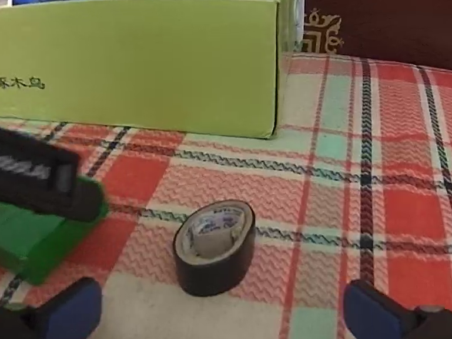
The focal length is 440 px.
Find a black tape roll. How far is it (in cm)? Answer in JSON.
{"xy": [214, 246], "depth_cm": 18.2}
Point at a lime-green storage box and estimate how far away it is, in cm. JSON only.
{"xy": [194, 65], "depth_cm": 24.9}
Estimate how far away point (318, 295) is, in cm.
17.9
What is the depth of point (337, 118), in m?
0.29
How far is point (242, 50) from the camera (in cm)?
23.6
